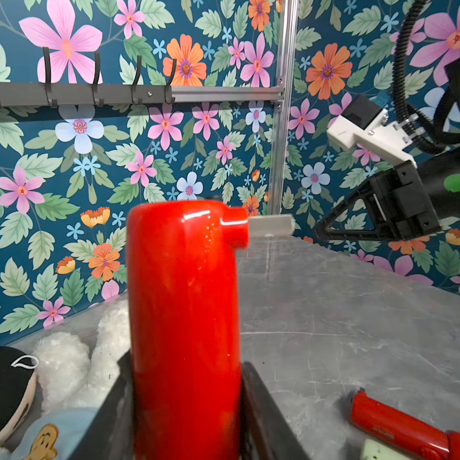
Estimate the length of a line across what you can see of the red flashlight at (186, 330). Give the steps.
Physical span ≈ 3.1 cm
Opposite edges: (131, 330), (238, 330)
Apparent span = 238 - 131 = 107 px
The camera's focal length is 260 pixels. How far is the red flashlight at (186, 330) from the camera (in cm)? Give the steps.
Distance from the camera = focal length × physical span / apparent span = 260 × 3.1 / 107 = 7.5 cm
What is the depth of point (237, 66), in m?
0.664
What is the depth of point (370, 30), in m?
0.600
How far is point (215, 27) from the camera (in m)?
0.599
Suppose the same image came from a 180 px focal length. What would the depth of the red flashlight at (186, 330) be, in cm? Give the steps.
Distance from the camera = focal length × physical span / apparent span = 180 × 3.1 / 107 = 5.2 cm
